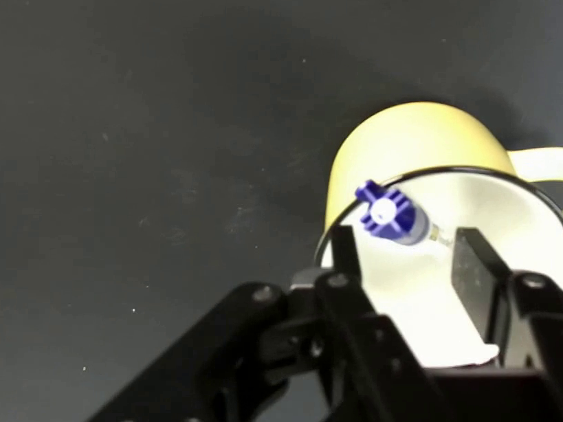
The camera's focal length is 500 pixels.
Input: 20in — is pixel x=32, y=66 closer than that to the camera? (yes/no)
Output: yes
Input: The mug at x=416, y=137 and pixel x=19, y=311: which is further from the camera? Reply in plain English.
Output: When the mug at x=416, y=137 and pixel x=19, y=311 are compared by camera distance, the farther is pixel x=19, y=311.
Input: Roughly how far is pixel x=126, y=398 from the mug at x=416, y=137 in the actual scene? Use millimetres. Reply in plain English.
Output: Taking depth into account, pixel x=126, y=398 and the mug at x=416, y=137 are 142mm apart.
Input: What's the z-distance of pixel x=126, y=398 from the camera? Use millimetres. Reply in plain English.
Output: The distance from the camera to pixel x=126, y=398 is 89mm.
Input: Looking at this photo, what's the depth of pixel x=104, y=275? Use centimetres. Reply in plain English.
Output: Along the camera's viewing axis, pixel x=104, y=275 is 31.4cm out.
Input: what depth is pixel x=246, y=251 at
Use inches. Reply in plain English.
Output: Along the camera's viewing axis, pixel x=246, y=251 is 11.5in out.
